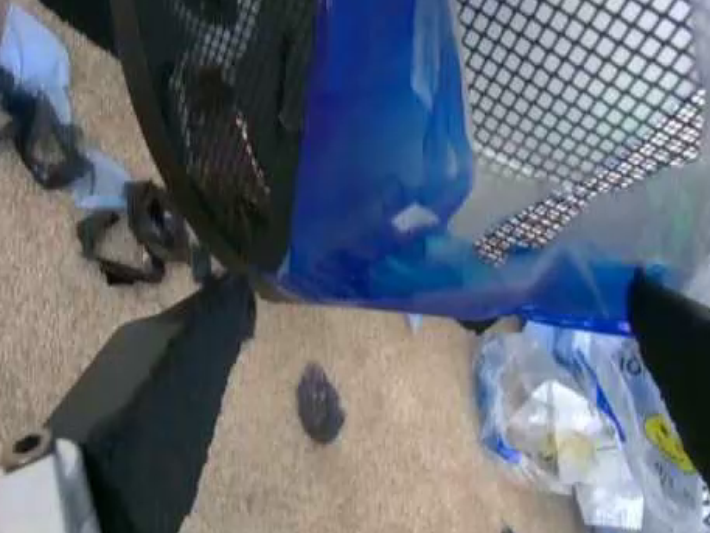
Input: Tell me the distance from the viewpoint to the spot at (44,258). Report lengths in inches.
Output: 14.5 inches
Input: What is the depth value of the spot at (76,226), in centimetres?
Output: 39.4 centimetres
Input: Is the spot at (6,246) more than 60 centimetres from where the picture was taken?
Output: no
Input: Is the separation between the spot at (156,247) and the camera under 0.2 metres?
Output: no
